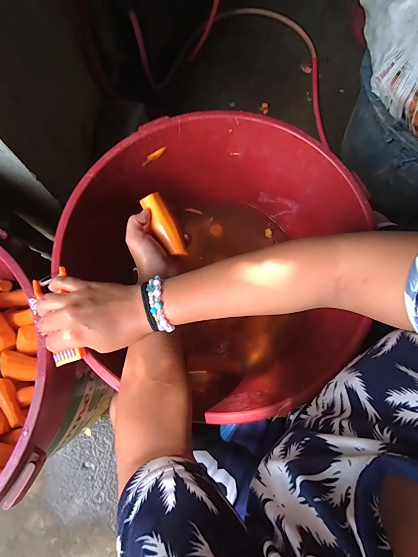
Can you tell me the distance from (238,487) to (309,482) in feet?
0.641

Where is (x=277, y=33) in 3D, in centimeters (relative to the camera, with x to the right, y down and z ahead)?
(27.8, -99.0, 117.8)

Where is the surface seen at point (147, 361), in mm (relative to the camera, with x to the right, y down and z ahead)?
(-64, 88, 308)

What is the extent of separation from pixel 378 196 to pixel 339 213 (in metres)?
0.646

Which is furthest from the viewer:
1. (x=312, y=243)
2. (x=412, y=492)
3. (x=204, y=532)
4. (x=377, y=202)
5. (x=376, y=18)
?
(x=377, y=202)

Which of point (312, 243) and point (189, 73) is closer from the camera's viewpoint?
point (312, 243)

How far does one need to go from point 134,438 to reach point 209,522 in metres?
0.103

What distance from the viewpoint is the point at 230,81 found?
1116 mm

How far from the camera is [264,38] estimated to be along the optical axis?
46.07 inches

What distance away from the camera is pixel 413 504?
0.154 metres

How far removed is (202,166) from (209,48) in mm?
829

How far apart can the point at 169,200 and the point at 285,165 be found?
0.842ft

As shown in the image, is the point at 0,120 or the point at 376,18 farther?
the point at 376,18

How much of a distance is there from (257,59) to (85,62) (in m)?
0.719

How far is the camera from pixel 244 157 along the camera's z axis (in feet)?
1.768

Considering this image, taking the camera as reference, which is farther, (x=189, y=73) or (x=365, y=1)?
(x=189, y=73)

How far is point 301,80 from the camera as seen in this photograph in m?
1.140

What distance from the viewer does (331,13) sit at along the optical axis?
1.270 meters

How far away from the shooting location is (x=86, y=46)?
2.436ft

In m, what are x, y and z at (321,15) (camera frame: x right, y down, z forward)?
(0.483, -1.130, 1.256)

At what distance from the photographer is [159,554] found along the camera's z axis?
0.178m

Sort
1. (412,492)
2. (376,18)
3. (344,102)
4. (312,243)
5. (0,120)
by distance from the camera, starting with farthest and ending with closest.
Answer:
(344,102), (376,18), (0,120), (312,243), (412,492)

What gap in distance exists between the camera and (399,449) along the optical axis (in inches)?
6.92
